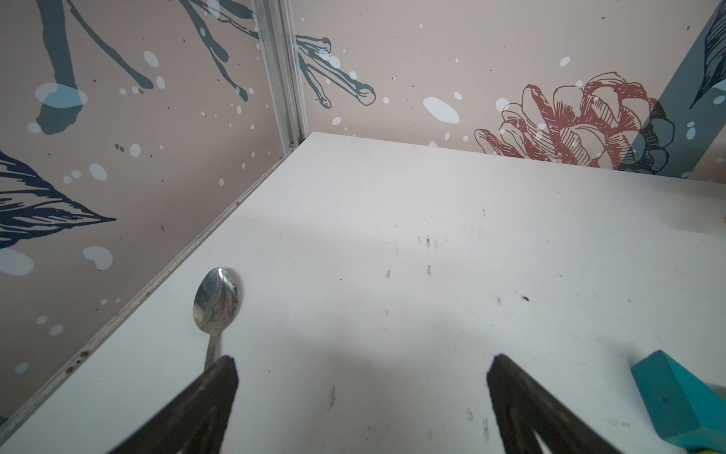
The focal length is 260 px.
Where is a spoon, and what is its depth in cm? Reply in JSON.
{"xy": [215, 300], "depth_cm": 20.5}
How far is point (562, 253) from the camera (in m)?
0.262
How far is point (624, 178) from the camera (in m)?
0.358
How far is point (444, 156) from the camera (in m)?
0.411
